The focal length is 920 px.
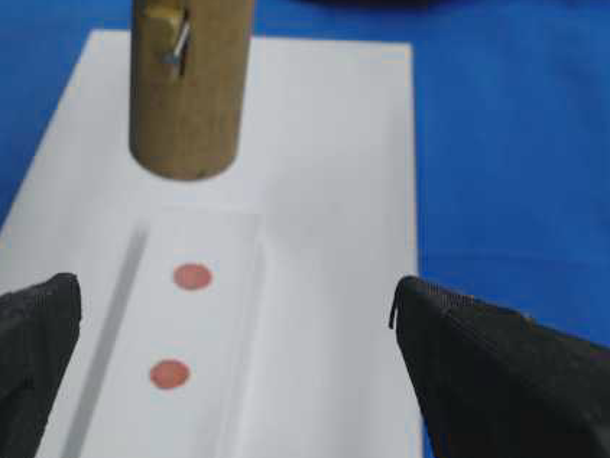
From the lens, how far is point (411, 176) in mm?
538

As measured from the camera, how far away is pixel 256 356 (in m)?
0.431

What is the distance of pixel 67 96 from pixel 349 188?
20.1 centimetres

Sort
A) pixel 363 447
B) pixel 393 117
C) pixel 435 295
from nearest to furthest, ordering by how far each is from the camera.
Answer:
pixel 435 295 < pixel 363 447 < pixel 393 117

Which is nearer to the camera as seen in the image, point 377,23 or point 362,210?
point 362,210

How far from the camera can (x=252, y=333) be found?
1.444ft

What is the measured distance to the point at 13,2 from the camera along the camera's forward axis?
0.685 meters

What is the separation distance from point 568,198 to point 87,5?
1.235 ft

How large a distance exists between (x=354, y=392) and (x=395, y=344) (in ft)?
0.117

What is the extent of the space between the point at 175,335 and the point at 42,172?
17.2cm

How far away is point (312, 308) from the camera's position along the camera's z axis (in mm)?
455

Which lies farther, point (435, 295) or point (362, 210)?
point (362, 210)

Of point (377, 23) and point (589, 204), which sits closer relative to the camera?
point (589, 204)

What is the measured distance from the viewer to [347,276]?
0.474 meters

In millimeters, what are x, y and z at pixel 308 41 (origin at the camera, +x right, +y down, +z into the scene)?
(2, -131, 650)

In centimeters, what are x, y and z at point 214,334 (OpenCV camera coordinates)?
(-4.1, 4.8, 41.5)

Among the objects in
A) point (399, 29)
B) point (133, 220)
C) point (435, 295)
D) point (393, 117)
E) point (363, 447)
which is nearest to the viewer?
point (435, 295)

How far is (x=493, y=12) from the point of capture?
0.688 metres

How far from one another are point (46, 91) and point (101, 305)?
207 mm

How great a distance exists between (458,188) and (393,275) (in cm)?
8.7

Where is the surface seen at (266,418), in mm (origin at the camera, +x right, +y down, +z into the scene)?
(-17, 84, 403)

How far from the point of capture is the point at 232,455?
387mm

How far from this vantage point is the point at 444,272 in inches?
19.06
